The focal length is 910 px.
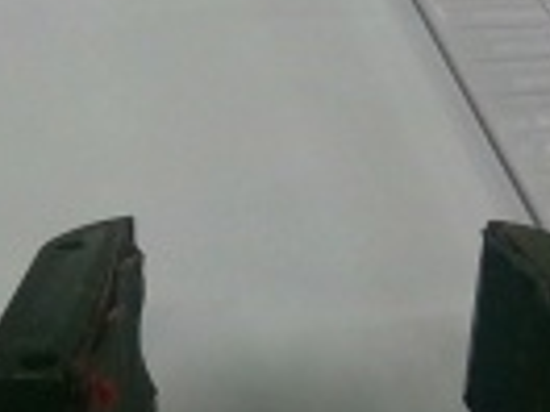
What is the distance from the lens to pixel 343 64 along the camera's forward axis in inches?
8.15

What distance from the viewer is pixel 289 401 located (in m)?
0.149

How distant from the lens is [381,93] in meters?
0.202

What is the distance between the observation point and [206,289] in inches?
6.39

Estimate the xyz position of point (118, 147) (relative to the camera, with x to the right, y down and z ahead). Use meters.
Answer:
(-0.031, -0.011, 0.180)

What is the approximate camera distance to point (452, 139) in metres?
0.197

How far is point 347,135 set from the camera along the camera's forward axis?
19.2 cm

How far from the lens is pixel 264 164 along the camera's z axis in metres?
0.184

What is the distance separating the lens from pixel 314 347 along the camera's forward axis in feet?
0.514

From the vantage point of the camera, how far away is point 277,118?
7.57 inches

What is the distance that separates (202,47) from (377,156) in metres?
0.047

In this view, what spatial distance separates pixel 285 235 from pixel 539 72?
80 millimetres

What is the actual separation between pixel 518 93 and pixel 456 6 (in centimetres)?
3.0

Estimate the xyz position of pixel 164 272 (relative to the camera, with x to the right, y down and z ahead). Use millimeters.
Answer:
(-20, 12, 163)

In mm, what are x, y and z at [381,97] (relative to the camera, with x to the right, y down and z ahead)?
(23, -23, 202)

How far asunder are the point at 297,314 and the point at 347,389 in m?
0.017
